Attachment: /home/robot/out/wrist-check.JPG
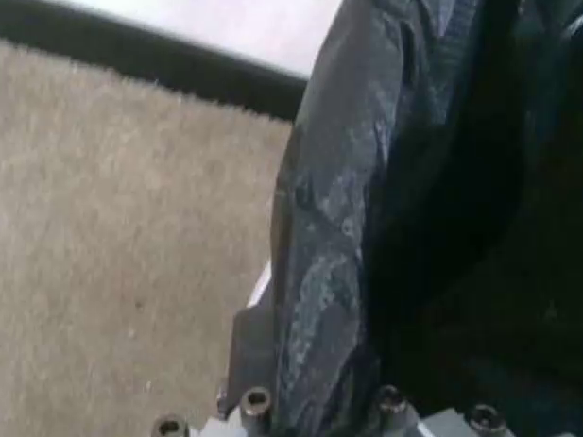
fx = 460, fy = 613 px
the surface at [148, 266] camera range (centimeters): 44
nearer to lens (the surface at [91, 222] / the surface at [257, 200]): surface at [91, 222]
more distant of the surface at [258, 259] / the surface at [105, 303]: surface at [258, 259]
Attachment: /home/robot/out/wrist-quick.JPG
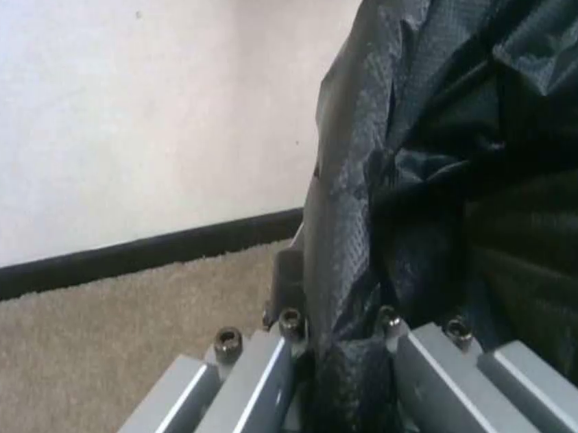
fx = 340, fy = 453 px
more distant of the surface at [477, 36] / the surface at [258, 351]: surface at [477, 36]
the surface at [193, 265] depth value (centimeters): 59
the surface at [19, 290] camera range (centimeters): 54
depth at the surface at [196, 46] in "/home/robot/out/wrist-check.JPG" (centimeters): 49
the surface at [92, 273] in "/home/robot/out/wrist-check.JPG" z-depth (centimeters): 42
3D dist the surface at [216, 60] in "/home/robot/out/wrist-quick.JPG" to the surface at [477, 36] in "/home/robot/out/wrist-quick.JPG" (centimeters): 34
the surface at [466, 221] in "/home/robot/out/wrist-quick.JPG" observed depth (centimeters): 18
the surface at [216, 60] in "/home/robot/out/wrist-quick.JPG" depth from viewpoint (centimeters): 41
